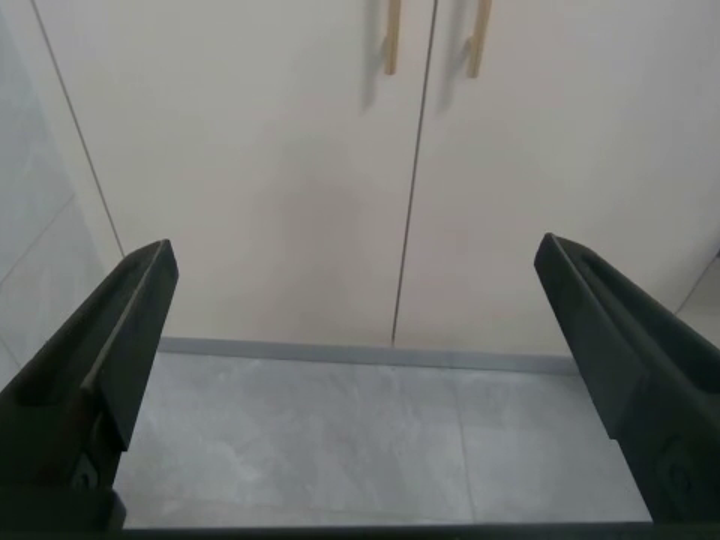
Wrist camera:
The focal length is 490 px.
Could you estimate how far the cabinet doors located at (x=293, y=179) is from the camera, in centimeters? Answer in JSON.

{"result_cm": 56.8}

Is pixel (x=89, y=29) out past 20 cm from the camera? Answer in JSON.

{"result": true}

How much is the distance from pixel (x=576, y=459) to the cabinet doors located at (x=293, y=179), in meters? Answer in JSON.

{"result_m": 0.599}

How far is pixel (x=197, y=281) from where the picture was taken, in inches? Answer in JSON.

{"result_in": 26.9}

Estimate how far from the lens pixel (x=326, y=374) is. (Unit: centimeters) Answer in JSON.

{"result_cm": 84.9}

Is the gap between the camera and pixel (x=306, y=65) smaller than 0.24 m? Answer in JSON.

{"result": false}

